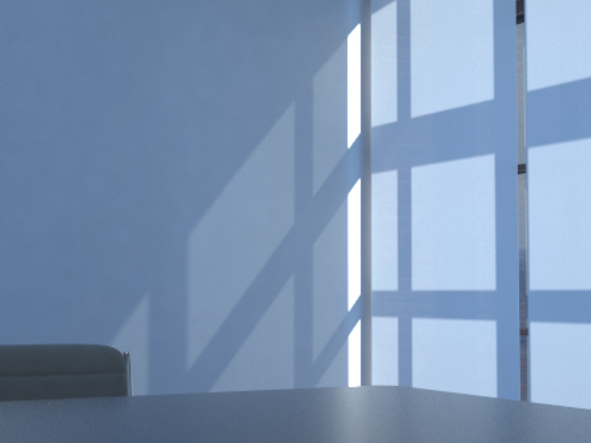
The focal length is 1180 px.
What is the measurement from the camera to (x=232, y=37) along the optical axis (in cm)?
603

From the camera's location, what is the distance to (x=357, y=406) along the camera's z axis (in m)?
2.54

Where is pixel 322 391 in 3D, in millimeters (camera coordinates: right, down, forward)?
(68, 420, 2912)

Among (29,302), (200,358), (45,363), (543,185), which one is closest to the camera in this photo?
(45,363)

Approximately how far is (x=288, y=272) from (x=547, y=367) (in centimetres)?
162

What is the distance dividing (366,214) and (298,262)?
1.62ft

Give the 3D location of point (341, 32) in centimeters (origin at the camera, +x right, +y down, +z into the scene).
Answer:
(25, -102, 634)

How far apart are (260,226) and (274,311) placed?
0.44 metres

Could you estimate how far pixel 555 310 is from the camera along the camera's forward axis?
4.94 m

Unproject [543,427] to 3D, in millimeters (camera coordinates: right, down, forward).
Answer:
(449, 373, 2130)

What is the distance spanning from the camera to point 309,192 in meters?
6.20

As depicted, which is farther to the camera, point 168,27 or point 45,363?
point 168,27

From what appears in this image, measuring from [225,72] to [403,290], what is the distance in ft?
4.69

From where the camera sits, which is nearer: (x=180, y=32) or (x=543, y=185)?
(x=543, y=185)

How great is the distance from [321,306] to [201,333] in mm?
695

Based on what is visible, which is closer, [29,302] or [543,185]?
[543,185]

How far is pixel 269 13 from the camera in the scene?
242 inches

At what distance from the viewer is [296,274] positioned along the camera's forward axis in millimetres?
6135

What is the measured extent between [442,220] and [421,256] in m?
0.25

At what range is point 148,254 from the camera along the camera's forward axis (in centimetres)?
575

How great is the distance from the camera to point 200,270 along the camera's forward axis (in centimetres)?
587

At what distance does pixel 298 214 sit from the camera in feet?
20.2

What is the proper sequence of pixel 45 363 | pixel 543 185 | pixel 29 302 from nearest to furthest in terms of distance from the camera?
pixel 45 363, pixel 543 185, pixel 29 302
